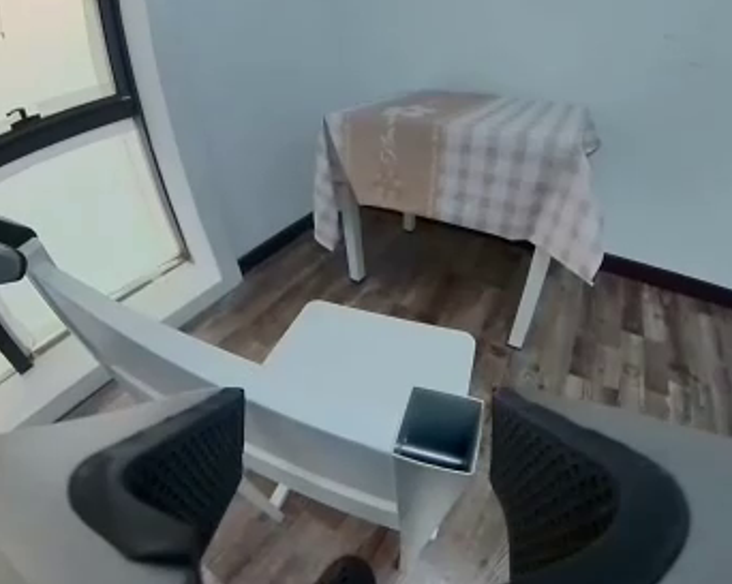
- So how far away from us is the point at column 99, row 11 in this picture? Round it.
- About 0.7 m
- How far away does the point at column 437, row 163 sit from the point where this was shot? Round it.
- About 0.9 m
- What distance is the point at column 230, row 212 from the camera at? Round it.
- About 1.3 m
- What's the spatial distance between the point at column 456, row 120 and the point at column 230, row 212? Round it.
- About 1.0 m
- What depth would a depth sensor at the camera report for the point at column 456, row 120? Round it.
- About 0.8 m
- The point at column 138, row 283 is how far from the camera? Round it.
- About 1.4 m
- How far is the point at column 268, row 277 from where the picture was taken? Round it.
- About 1.6 m
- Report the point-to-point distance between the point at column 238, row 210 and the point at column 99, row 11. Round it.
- About 1.0 m
